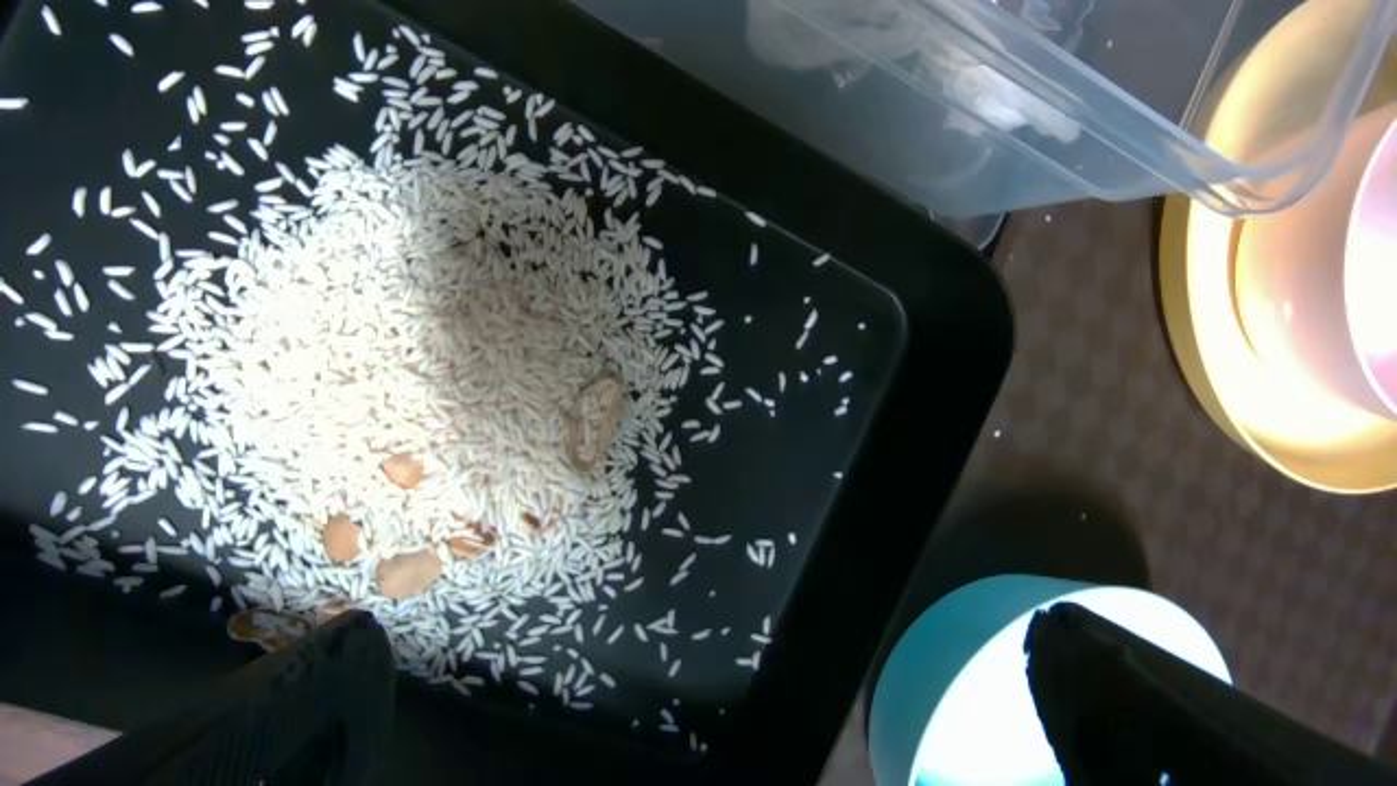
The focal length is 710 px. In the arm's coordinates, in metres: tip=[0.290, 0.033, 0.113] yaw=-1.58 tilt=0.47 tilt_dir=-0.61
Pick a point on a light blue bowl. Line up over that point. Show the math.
Light blue bowl: at (968, 651)
Going straight down, the gripper lands at: (587, 479)
Offset right in the image ≈ 0.112 m
Offset up in the image ≈ -0.053 m
Image right, in the arm's axes = (cos(yaw), sin(yaw)) = (cos(-1.58), sin(-1.58)) = (-0.009, -1.000)
Image up, in the arm's axes = (-sin(yaw), cos(yaw)) = (1.000, -0.009)
Move = offset right × image right + offset up × image up = 0.112 × (-0.009, -1.000) + (-0.053) × (1.000, -0.009) = (-0.054, -0.112) m
Target = tip + move = (0.290, 0.033) + (-0.054, -0.112) = (0.236, -0.079) m
Length of the move = √((-0.054)² + (-0.112)²) = 0.124 m
Lined up to begin with (within 0.02 m)? 0.124 ≥ 0.02, so no
